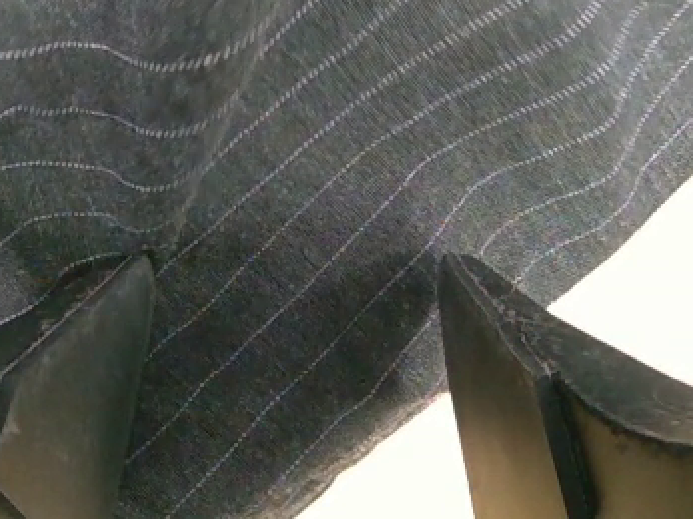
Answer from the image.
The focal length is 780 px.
the point at 598,28 distance to camera: 15.3 centimeters
greater camera distance (the point at 238,498, the point at 486,304): the point at 238,498
the point at 510,500 compared to the point at 50,158, nearer: the point at 510,500
sensor-to-point at 674,388 distance: 8.7 centimeters
the point at 682,158 camera distance: 17.9 centimeters
distance between the point at 238,498 and the point at 486,304: 7.8 centimeters
